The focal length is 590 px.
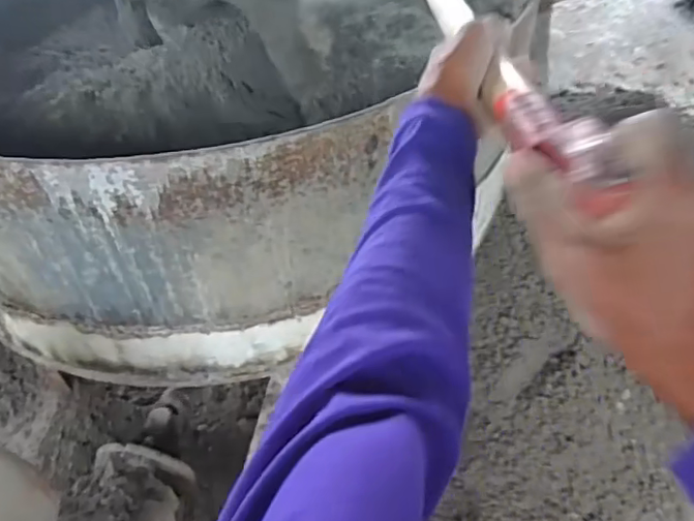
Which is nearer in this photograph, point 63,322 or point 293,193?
point 293,193

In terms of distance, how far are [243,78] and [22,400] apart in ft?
4.134

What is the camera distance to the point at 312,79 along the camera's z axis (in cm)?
95.2

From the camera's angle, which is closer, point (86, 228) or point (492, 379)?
point (86, 228)

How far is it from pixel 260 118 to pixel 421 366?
795mm

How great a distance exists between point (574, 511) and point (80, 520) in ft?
3.327

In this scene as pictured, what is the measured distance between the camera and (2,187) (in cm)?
74.1

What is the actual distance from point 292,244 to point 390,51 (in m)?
0.332

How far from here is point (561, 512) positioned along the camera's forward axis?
1.365 metres

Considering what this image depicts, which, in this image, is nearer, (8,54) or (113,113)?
(113,113)

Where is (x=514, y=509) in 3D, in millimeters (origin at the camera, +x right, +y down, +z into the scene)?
(370, 547, 1367)

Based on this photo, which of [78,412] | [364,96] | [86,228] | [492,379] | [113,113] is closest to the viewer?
[86,228]

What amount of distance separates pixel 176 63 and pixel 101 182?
499 mm

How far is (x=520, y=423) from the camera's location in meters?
1.356

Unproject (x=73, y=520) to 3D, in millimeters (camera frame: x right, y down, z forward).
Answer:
(-472, 445, 1058)

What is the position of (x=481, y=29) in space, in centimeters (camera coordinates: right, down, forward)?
(10.9, -18.8, 47.0)

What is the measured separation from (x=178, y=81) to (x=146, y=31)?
10.31 inches

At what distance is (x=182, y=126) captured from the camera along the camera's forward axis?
1.052 metres

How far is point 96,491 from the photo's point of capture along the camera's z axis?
1104mm

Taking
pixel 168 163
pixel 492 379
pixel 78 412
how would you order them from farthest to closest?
pixel 78 412, pixel 492 379, pixel 168 163

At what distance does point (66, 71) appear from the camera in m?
1.219

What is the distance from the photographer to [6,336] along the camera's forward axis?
3.533 ft

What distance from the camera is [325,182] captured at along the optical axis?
0.793 metres
